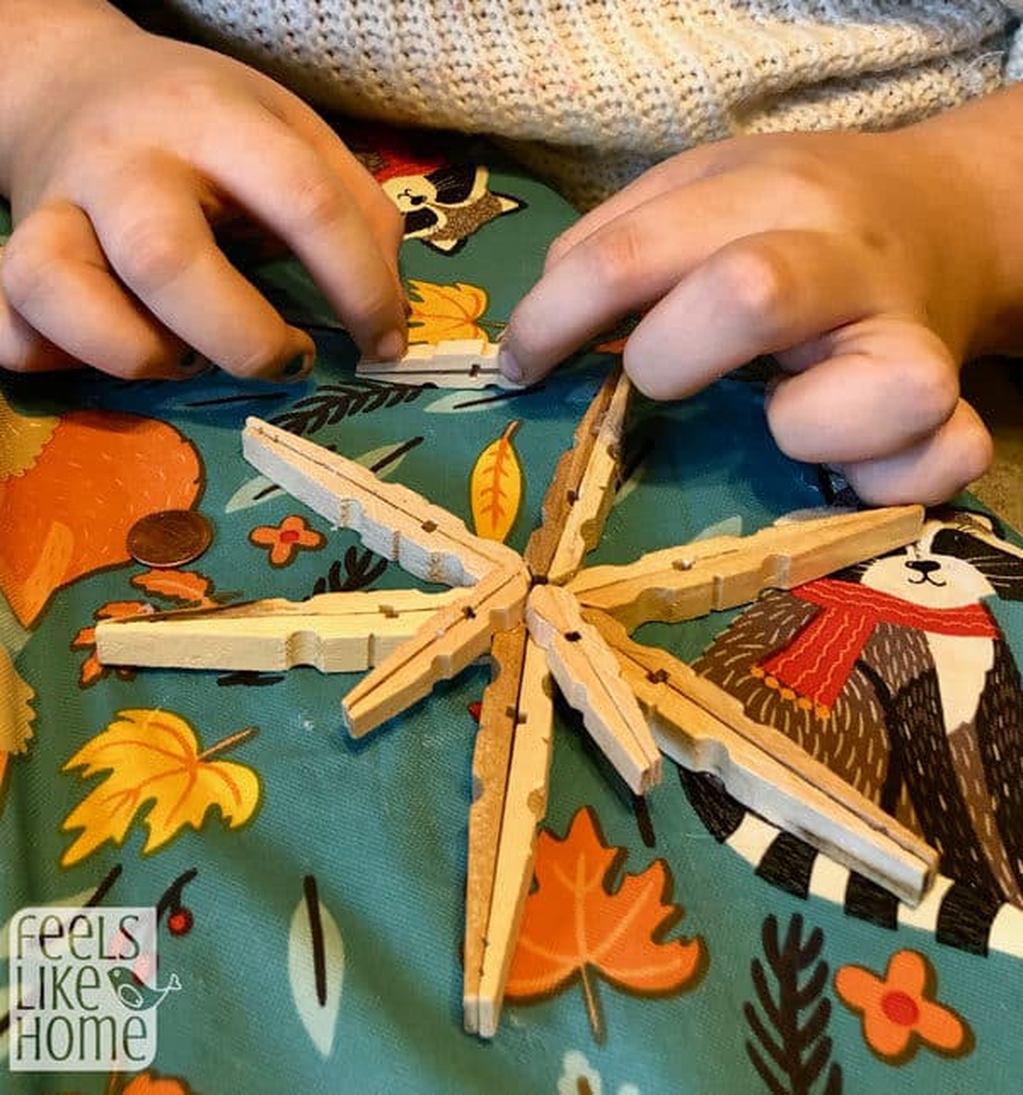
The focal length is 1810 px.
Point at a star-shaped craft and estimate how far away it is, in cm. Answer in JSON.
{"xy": [541, 650], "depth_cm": 37.0}
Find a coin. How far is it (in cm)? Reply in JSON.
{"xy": [169, 538], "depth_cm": 39.9}
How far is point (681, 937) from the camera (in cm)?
33.6
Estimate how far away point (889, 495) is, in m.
0.410
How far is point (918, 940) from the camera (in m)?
0.338
